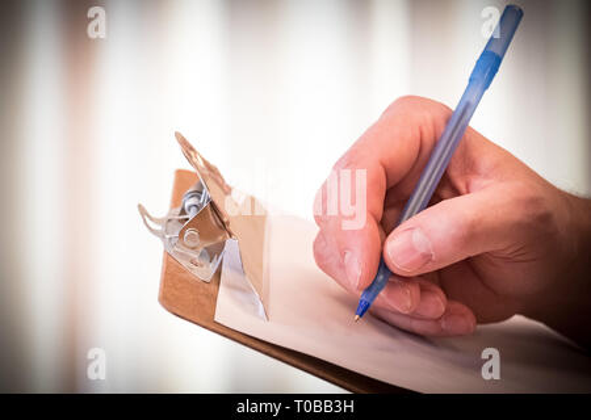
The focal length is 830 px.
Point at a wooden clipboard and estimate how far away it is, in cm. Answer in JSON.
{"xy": [204, 311], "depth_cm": 35.3}
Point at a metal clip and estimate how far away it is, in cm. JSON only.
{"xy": [192, 232], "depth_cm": 36.7}
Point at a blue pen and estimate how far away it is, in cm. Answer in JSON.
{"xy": [449, 137], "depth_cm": 38.3}
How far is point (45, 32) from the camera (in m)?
0.467
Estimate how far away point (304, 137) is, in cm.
51.4
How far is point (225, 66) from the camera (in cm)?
50.6
